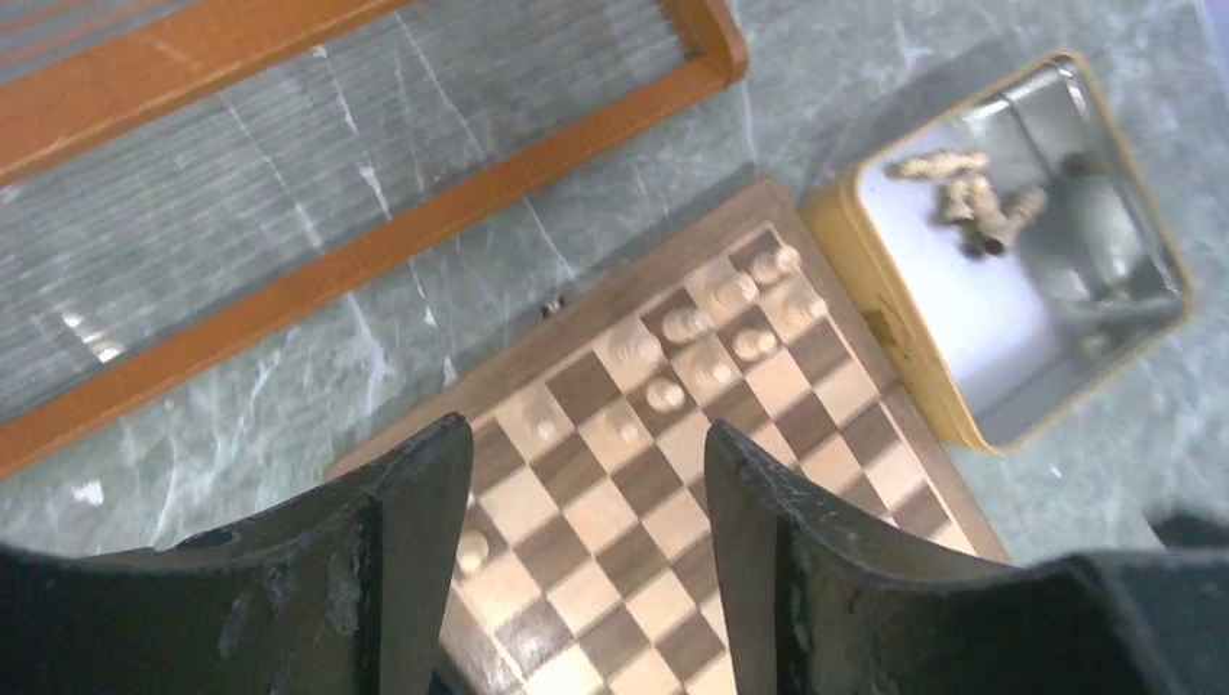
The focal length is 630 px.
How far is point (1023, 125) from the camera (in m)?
0.42
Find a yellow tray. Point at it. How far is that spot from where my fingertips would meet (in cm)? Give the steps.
Where the fingertips would meet: at (587, 425), depth ≈ 14.9 cm
Yellow tray: at (1015, 310), depth ≈ 41.2 cm
Ahead = object depth - fingertip depth = 41.2 - 14.9 = 26.3 cm
Right of the fingertips ≈ 27.4 cm
Down from the fingertips ≈ -4.5 cm
Total distance = √(ahead² + right² + down²) = √(26.3² + 27.4² + (-4.5)²) = 38.2 cm
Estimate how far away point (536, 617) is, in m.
0.32
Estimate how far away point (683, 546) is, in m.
0.34
